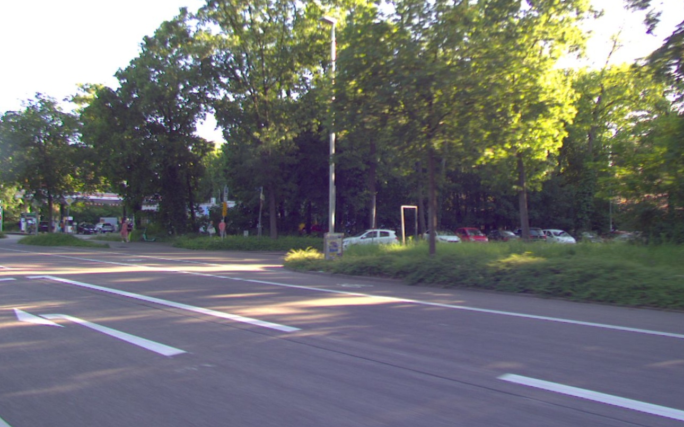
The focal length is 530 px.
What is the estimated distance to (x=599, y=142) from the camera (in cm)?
4598

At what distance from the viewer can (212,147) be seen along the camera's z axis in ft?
152

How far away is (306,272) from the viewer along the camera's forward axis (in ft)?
57.1

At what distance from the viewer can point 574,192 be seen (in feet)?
165

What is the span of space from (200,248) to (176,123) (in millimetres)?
13558

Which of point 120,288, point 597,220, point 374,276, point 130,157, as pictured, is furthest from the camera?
point 597,220

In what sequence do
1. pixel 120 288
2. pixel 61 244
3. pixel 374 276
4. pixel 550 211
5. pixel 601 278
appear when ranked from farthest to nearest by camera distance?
pixel 550 211
pixel 61 244
pixel 374 276
pixel 120 288
pixel 601 278

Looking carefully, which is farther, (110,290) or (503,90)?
(503,90)

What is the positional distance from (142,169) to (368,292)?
36.7 m

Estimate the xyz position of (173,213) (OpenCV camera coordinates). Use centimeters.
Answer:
(-1317, -2, 4182)

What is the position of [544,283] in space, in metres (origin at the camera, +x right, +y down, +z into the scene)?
(4.58, 1.54, 11.81)

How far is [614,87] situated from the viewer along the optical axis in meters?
45.4

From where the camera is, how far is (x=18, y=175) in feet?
112

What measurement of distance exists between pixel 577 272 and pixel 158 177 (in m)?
37.1

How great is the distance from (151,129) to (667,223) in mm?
36524

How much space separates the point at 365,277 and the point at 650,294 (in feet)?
24.6

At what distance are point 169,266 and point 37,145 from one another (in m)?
23.5

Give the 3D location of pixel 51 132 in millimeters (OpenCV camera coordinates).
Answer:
(-18617, -5094, 34539)

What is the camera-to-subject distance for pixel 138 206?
151 feet

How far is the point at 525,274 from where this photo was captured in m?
12.2

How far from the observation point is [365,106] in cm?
1508

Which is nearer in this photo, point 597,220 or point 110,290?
point 110,290

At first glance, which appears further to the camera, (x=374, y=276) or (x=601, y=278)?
(x=374, y=276)
